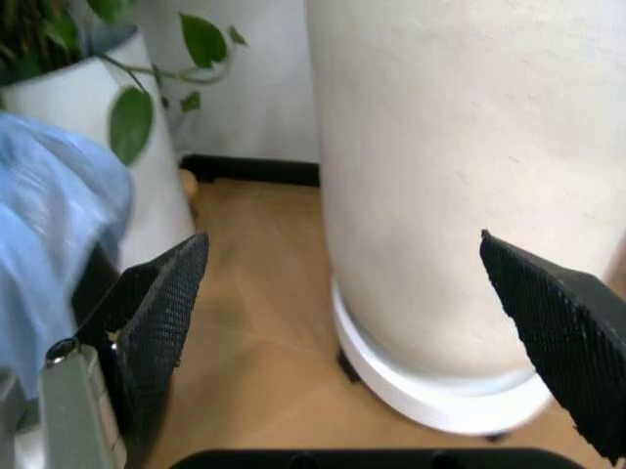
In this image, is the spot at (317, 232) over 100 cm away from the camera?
No.
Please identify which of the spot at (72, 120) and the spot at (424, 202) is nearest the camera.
The spot at (424, 202).
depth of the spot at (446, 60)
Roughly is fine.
24 cm.
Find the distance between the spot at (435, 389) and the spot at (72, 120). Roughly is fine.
65 cm.
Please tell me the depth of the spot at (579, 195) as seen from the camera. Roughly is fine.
26 cm.
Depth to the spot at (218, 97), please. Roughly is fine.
95 cm.
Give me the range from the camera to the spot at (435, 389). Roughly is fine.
44 cm.
